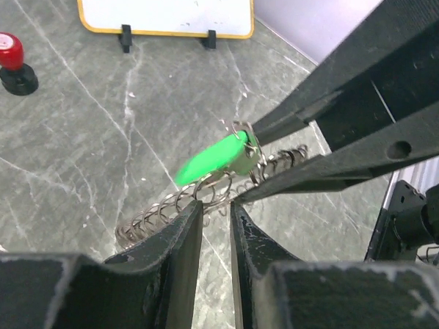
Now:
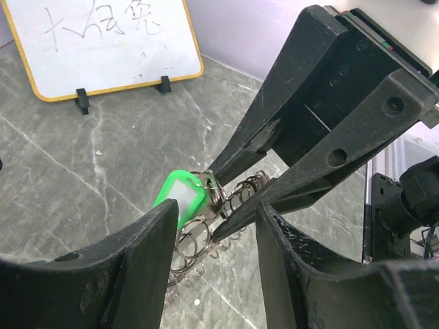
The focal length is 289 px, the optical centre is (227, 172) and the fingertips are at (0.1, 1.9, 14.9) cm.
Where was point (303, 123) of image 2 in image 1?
[362, 103]
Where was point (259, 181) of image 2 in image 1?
[299, 155]
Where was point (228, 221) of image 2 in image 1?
[259, 187]
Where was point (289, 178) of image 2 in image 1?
[338, 159]
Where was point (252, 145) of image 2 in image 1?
[303, 112]
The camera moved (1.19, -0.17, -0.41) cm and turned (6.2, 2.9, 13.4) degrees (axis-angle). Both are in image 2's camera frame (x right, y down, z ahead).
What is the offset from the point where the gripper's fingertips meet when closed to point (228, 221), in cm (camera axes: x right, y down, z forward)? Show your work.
Same point in image 1: (259, 187)
Lens distortion: small
With the camera's turn undone = (259, 187) rotated by (-6.2, -2.9, -13.4) degrees = (251, 212)
Parallax in x = 251 - 228 = 23 px
Pixels from centre = 251 - 227 = 24 px
Depth = (focal length * move right - pixels from centre * move ahead) / parallax = (289 * 1.19 - 24 * (-0.41)) / 23 = (343.91 - (-9.84)) / 23 = 353.75 / 23 = 15.4 cm
Right of the camera = (x - centre x) * depth / focal length = (228 - 227) * 15.4 / 289 = 0.1 cm
Down from the camera = (y - centre y) * depth / focal length = (221 - 172) * 15.4 / 289 = 2.6 cm
From the fingertips = (right, down, depth) - fingertips = (0.1, 2.6, 15.4) - (0.1, 1.9, 14.9) = (0.0, 0.7, 0.5) cm
Between the fingers? yes
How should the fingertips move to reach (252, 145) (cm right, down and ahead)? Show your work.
Same point in image 1: (303, 112)
Lens distortion: small
With the camera's turn undone = (303, 112) rotated by (-6.2, -2.9, -13.4) degrees = (275, 130)
Parallax in x = 275 - 252 = 23 px
Pixels from centre = 275 - 227 = 48 px
Depth = (focal length * move right - pixels from centre * move ahead) / parallax = (289 * 1.19 - 48 * (-0.41)) / 23 = (343.91 - (-19.68)) / 23 = 363.59 / 23 = 15.8 cm
Right of the camera = (x - centre x) * depth / focal length = (252 - 227) * 15.8 / 289 = 1.4 cm
Down from the camera = (y - centre y) * depth / focal length = (145 - 172) * 15.8 / 289 = -1.5 cm
From the fingertips = (right, down, depth) - fingertips = (1.4, -1.5, 15.8) - (0.1, 1.9, 14.9) = (1.3, -3.4, 0.9) cm
Between the fingers? no
